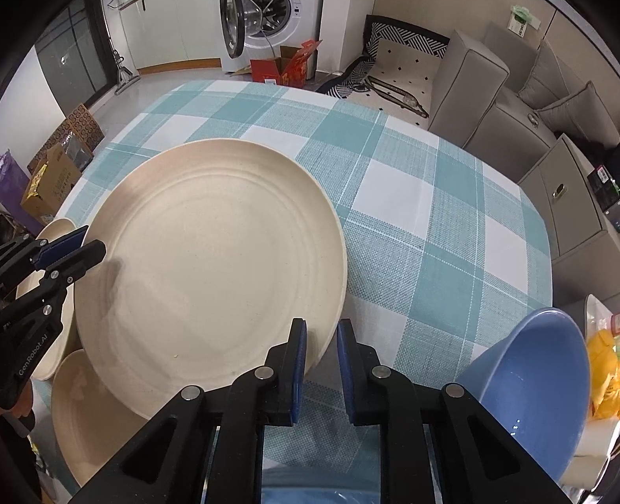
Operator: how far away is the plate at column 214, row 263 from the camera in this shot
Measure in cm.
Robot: Maybe 15.6 cm.
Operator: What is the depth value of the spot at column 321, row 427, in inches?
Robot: The depth is 5.5 in.
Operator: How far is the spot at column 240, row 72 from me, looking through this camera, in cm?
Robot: It's roughly 95.7 cm from the lens.
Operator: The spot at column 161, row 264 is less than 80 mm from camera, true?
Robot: no
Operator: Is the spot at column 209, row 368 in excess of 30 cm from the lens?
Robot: no
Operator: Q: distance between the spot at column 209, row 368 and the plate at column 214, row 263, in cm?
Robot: Somewhere around 7.0 cm.
